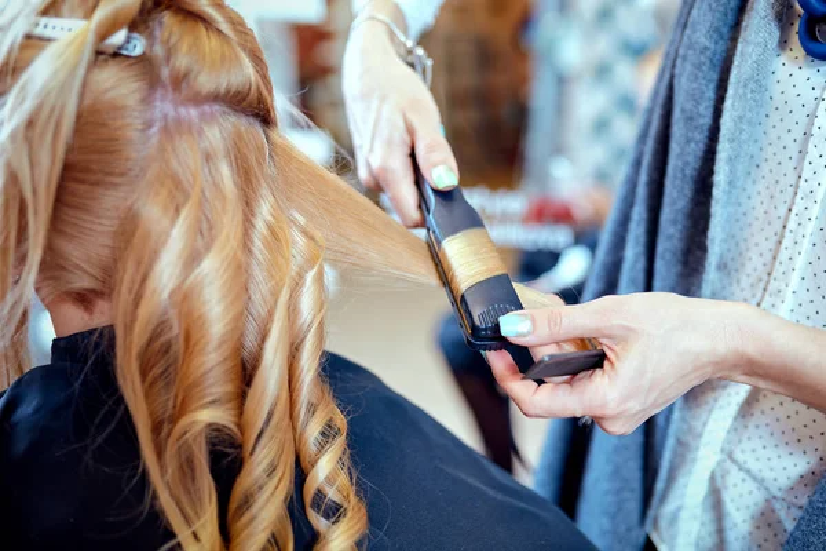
The curling iron located at (474, 254) or the hair clip: which one is farther away from the camera? curling iron
What's the range from the camera to the spot at (382, 161) (m)? Digits only. 0.720
Please report how much more distance separates the camera from the spot at (386, 17) than from the spot at (106, 33). Give it in m. Digits only. 0.299
Less than 1 meter from the camera: is that where the spot at (185, 35) is? True or false? true
